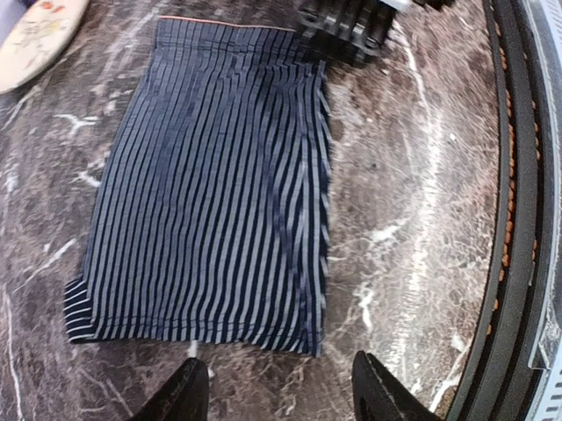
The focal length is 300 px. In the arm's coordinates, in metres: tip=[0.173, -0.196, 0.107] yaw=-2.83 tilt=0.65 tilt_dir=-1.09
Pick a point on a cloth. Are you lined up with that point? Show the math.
Cloth: at (207, 243)
Where the gripper would land if it went straight down: (298, 329)
Error right in the picture ≈ -0.058 m
Error up in the picture ≈ 0.055 m
Picture right, in the arm's axes = (cos(yaw), sin(yaw)) = (cos(-2.83), sin(-2.83)) = (-0.952, -0.307)
Picture up, in the arm's axes = (-sin(yaw), cos(yaw)) = (0.307, -0.952)
Move = error right * picture right + error up * picture up = -0.058 * (-0.952, -0.307) + 0.055 * (0.307, -0.952) = (0.072, -0.035) m
Target = tip + move = (0.173, -0.196) + (0.072, -0.035) = (0.245, -0.231) m
Distance to move = sqrt(0.072^2 + (-0.035)^2) = 0.080 m
Lined up (within 0.02 m)? 0.080 >= 0.02, so no
